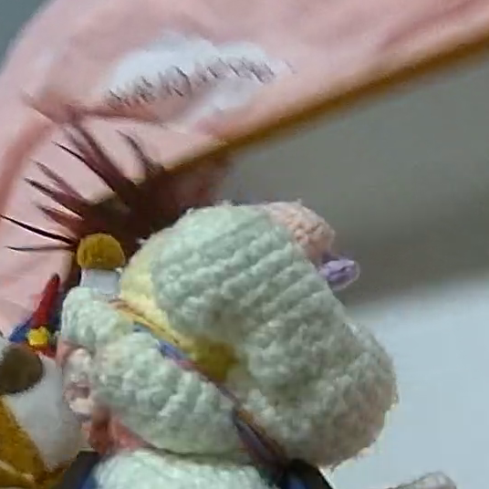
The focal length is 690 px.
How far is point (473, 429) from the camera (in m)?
0.28
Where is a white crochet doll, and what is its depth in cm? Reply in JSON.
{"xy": [225, 351], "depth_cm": 11.7}
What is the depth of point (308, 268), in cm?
11.9
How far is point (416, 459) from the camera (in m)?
0.29
